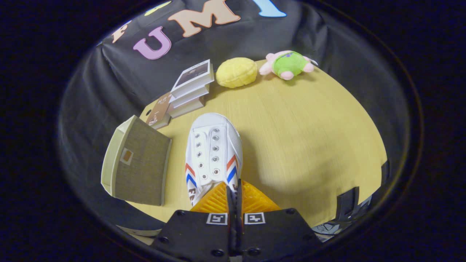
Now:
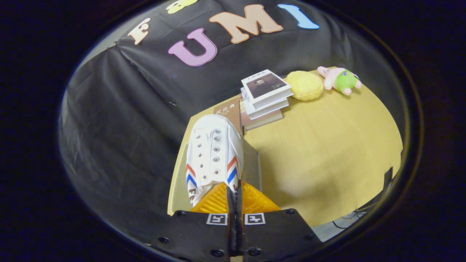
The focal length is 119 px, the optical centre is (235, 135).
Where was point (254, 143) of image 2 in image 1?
[172, 131]
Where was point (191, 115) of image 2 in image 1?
[147, 103]
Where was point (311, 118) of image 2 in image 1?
[227, 106]
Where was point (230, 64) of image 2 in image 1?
[182, 56]
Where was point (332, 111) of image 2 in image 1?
[257, 97]
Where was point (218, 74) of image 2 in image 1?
[172, 65]
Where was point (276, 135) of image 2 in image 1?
[189, 123]
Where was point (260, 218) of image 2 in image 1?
on the gripper
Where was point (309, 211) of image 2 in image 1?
hidden
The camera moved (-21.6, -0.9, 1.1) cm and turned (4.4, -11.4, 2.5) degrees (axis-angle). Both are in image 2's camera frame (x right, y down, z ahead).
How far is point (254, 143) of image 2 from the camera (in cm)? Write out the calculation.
Same point in image 1: (172, 131)
Lens distortion: too large to triangulate
Depth by eye ≈ 42.3 cm
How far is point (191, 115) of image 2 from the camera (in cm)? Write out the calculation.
Same point in image 1: (147, 103)
Lens distortion: too large to triangulate
Depth by eye ≈ 102.7 cm
